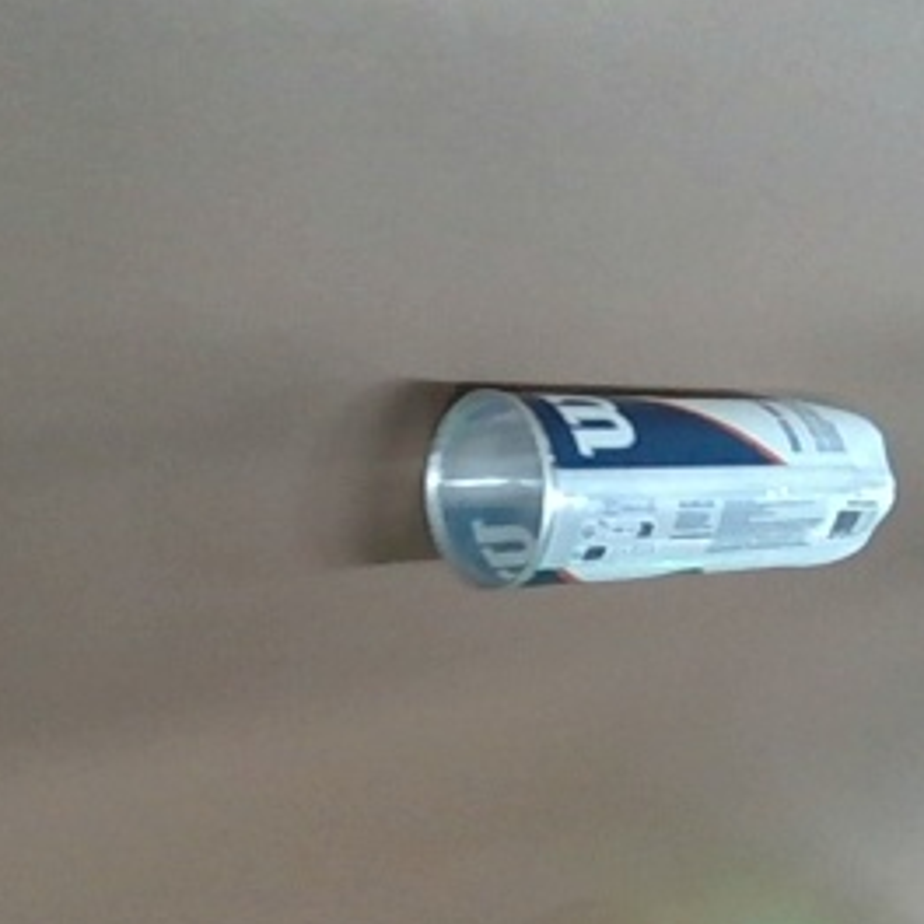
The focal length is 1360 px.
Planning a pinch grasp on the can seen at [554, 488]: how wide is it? Approximately 7.0 centimeters.
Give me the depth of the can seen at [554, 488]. Depth: 49.2 centimeters.
